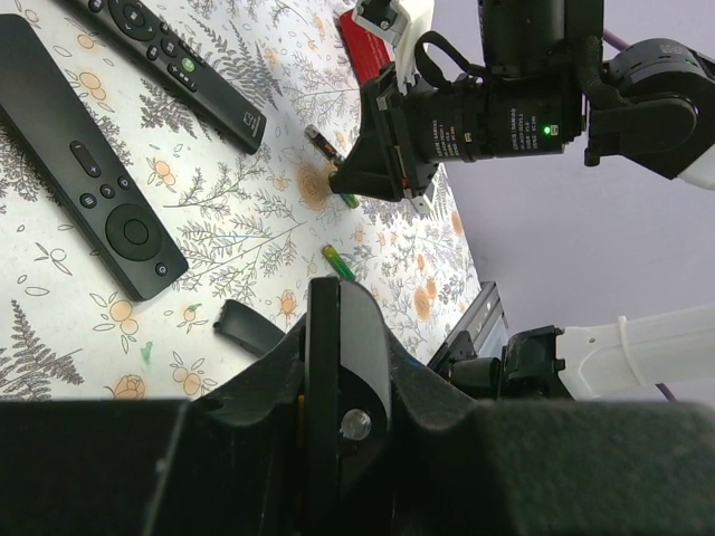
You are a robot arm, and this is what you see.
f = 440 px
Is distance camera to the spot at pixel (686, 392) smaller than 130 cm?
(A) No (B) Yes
B

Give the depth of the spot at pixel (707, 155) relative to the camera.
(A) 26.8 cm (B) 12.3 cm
A

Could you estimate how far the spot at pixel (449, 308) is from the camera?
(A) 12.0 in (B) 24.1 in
B

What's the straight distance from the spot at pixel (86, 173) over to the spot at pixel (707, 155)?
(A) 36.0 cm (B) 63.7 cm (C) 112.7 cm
A

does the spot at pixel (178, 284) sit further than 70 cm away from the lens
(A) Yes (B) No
B

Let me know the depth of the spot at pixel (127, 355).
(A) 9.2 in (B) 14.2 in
A

